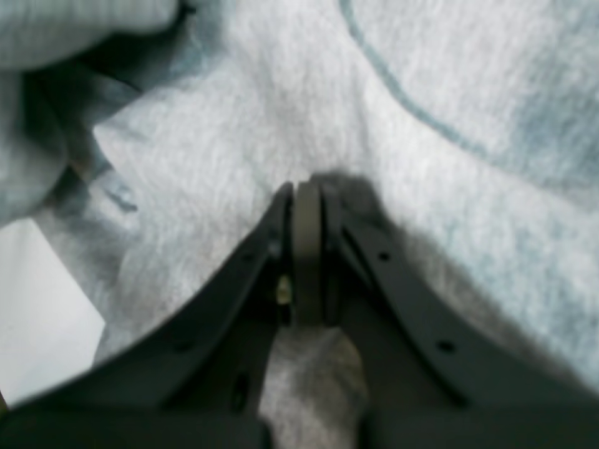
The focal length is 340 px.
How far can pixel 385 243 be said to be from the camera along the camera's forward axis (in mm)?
86

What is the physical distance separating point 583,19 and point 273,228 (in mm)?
96

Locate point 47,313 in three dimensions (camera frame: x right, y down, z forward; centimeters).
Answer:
(-14.3, 5.1, 20.0)

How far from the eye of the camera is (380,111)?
4.03 inches

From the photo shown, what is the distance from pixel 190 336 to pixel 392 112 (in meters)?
0.081

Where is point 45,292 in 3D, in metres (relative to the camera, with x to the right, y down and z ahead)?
(-0.145, 0.039, 0.201)

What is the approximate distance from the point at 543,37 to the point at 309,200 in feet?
0.250

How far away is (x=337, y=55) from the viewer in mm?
109

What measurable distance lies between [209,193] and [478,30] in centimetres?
10.1

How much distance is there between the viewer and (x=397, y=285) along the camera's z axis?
0.072m

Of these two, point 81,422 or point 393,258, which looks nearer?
point 81,422

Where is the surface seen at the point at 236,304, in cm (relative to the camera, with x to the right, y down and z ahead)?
(-1.2, 1.6, 6.9)

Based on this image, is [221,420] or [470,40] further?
[470,40]

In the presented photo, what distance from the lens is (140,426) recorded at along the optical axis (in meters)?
0.038

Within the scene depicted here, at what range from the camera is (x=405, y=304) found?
67 mm

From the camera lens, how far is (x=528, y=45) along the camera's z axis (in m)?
0.089

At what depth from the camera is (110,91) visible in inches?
6.91

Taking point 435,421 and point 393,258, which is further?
point 393,258

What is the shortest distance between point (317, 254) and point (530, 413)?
58mm

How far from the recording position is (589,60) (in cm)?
8.2
